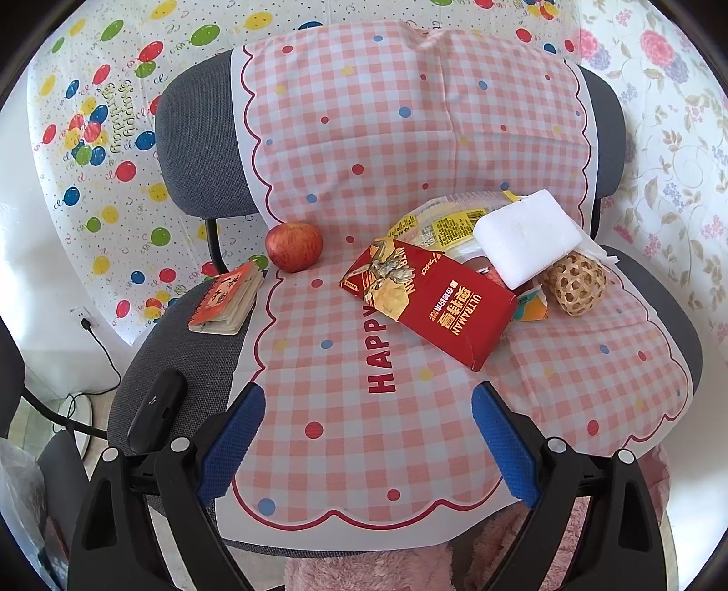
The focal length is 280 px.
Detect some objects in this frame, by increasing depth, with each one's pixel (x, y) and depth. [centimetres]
1. pink checkered tablecloth: [368, 437], 20.3 cm
2. white rectangular block: [521, 239], 21.8 cm
3. woven rattan ball: [576, 281], 23.8 cm
4. small red book: [464, 313], 23.8 cm
5. small red book: [223, 309], 29.1 cm
6. yellow plastic package: [446, 224], 29.5 cm
7. gray office chair: [202, 171], 32.0 cm
8. red apple: [293, 247], 35.6 cm

